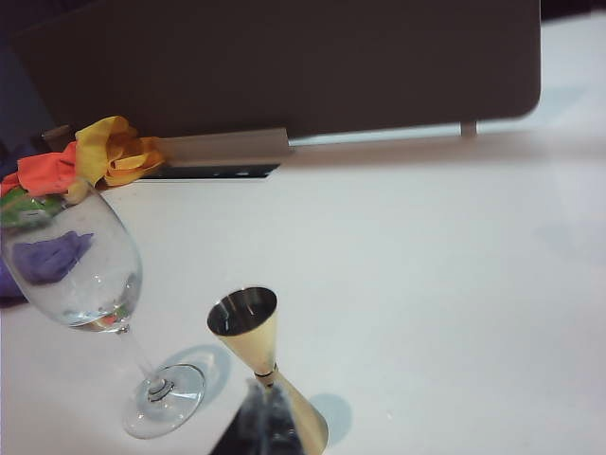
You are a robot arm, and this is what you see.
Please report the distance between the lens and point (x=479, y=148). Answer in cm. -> 64.1 cm.
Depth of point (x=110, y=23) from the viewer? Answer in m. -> 0.871 m.
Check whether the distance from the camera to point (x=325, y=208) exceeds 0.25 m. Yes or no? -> Yes.
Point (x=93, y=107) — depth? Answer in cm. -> 105.5 cm.
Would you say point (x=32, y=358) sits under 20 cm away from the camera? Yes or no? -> No.
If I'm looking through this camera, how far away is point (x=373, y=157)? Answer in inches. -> 28.2 in.
